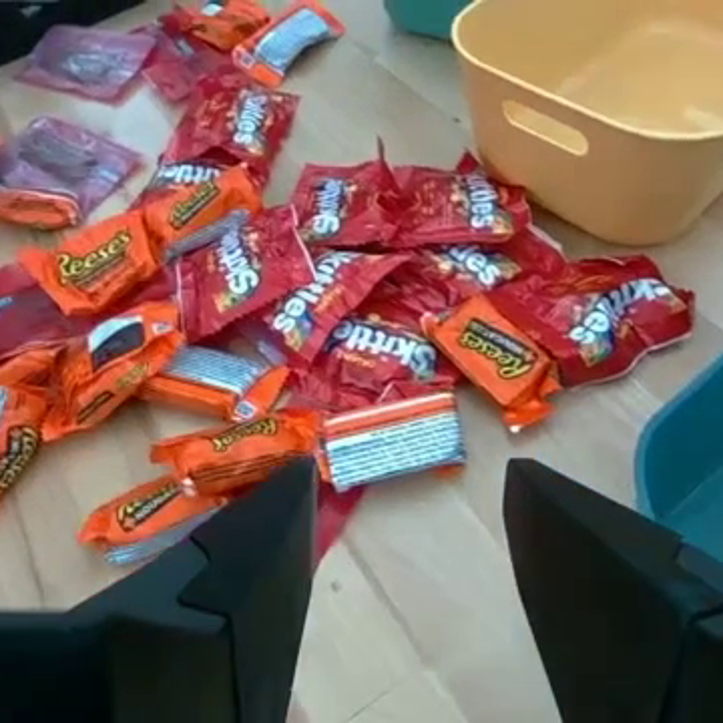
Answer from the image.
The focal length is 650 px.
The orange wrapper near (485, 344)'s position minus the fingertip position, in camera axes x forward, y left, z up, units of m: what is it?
0.172, -0.046, 0.028
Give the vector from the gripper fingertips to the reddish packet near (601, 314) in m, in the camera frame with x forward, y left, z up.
0.172, -0.097, 0.041
